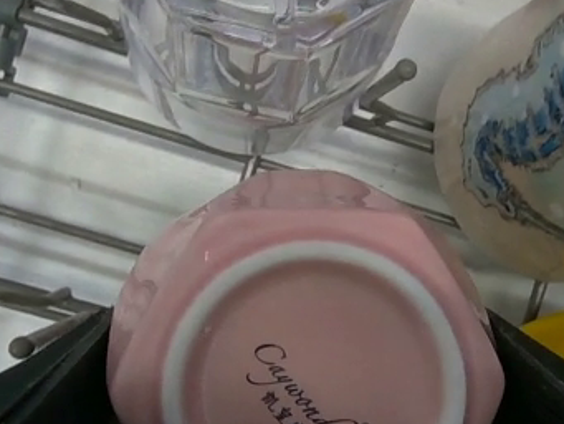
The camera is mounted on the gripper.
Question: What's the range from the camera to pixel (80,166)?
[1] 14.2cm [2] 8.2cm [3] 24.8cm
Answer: 3

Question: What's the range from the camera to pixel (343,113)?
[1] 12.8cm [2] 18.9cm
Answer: 2

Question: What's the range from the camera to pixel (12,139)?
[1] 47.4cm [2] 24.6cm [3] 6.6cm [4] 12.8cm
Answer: 2

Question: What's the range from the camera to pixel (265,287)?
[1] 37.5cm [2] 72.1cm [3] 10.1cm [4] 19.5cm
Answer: 3

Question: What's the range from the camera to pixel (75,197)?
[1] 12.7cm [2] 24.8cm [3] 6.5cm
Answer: 2

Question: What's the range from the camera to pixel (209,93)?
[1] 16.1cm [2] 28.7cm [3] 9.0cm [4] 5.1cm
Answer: 1

